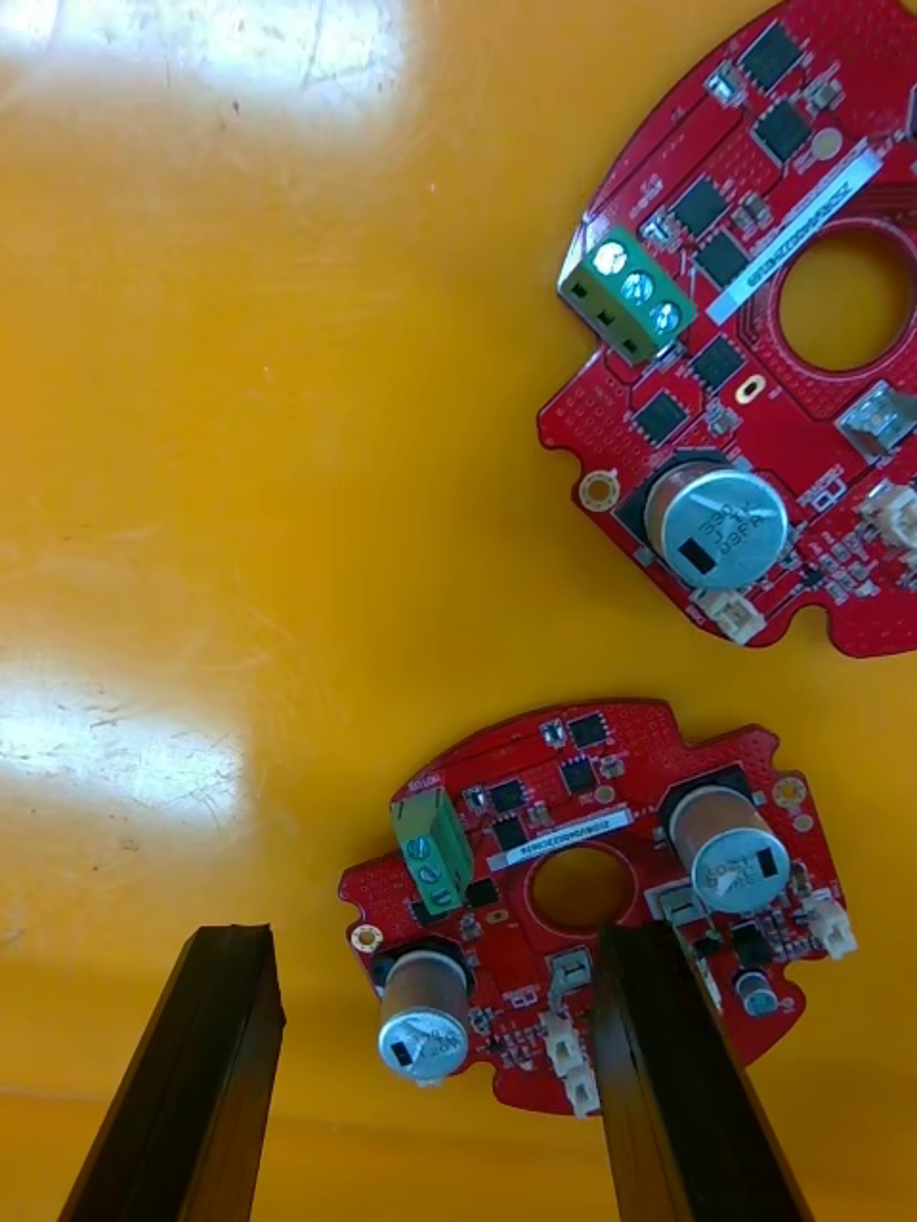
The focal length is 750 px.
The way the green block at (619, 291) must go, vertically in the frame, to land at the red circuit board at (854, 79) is up.
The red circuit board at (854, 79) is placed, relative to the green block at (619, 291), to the right in this shot.
